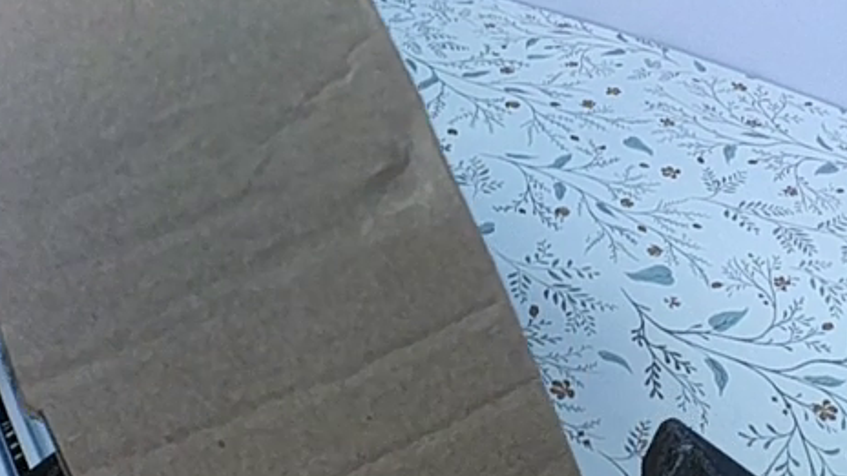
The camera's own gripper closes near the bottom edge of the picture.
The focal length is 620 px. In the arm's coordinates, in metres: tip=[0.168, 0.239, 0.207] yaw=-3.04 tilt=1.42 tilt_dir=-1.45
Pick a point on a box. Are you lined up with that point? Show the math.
Box: at (247, 294)
Going straight down, the gripper lands at: (376, 469)
Error right in the image ≈ -0.012 m
Error up in the image ≈ 0.004 m
Image right, in the arm's axes = (cos(yaw), sin(yaw)) = (cos(-3.04), sin(-3.04)) = (-0.995, -0.101)
Image up, in the arm's axes = (-sin(yaw), cos(yaw)) = (0.101, -0.995)
Move = error right × image right + error up × image up = -0.012 × (-0.995, -0.101) + 0.004 × (0.101, -0.995) = (0.012, -0.003) m
New position = tip + move = (0.168, 0.239) + (0.012, -0.003) = (0.180, 0.236) m
Distance to move = √(0.012² + (-0.003)²) = 0.012 m
Lined up (within 0.02 m)? 0.012 < 0.02, so yes
